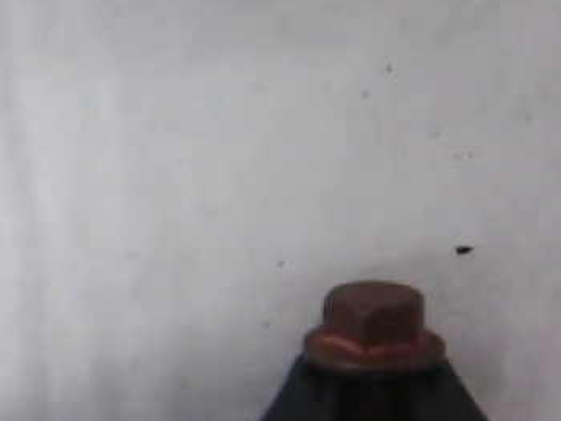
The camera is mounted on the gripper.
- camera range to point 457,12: 11.6cm.
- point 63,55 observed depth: 11.1cm.
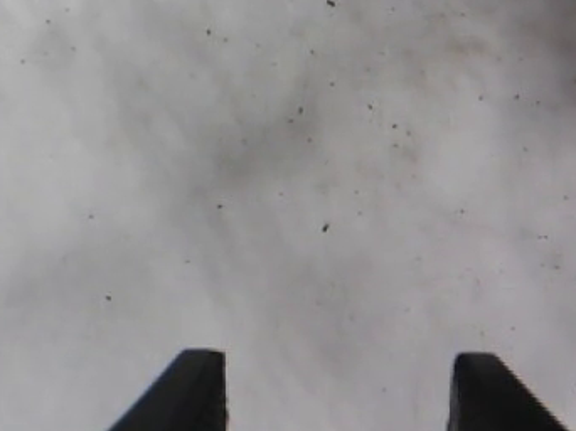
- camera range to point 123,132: 18.8cm.
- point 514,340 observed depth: 19.7cm.
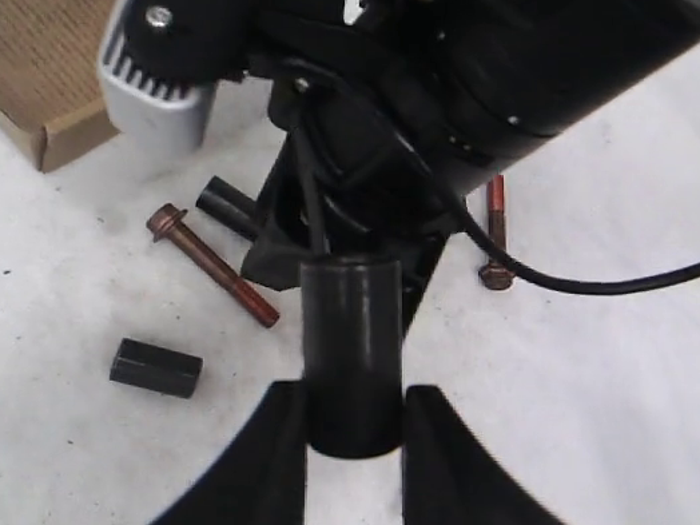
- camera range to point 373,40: 15.7cm.
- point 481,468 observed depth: 8.8cm.
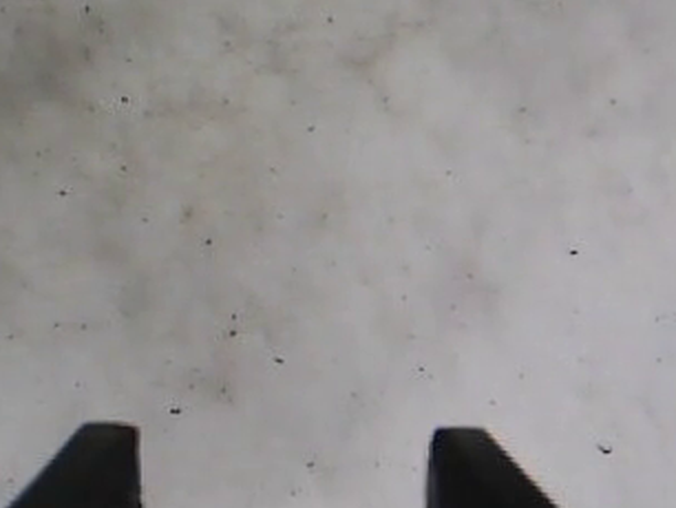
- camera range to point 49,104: 21.4cm.
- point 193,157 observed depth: 22.4cm.
